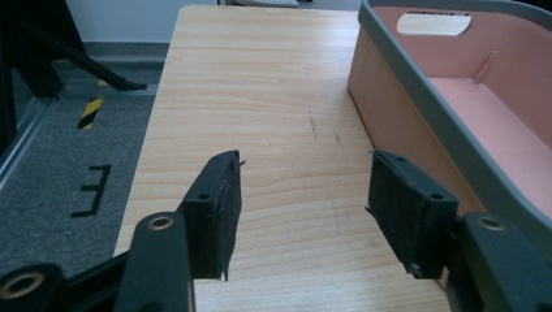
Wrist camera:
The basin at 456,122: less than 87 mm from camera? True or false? false
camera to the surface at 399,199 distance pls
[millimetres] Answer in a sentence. It's 82 mm away.
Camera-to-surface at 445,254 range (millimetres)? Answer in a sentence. Its depth is about 73 mm.
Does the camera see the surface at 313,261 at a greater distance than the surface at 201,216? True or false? true
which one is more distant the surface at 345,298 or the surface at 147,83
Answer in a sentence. The surface at 147,83 is the more distant one.
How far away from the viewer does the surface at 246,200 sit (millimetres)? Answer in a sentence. The depth is 208 mm.
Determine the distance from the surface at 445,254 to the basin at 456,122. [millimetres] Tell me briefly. Best guess: 96 mm.
